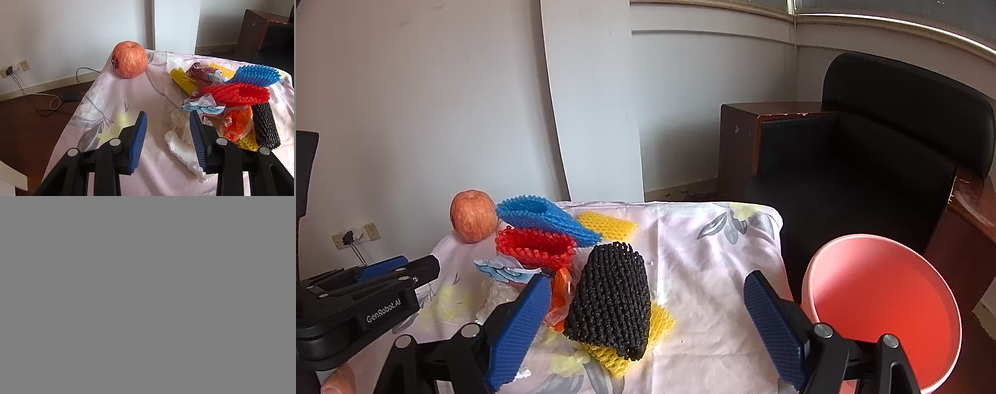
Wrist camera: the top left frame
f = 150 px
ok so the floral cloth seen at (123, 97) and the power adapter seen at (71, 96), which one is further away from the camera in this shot power adapter
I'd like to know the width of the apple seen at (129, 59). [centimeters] 7.9
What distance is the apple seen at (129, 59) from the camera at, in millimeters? 286
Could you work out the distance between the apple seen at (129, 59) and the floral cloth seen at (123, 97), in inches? 3.1
